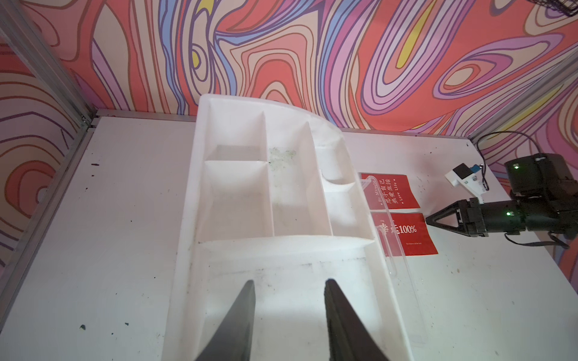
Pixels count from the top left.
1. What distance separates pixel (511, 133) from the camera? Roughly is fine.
66 centimeters or so.
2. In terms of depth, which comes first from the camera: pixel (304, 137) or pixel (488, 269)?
Should be pixel (304, 137).
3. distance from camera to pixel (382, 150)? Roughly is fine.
The depth is 60 centimeters.
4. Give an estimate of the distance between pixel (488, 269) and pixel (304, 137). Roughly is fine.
That's roughly 56 centimeters.
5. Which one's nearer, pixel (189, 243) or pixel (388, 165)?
Should be pixel (189, 243).
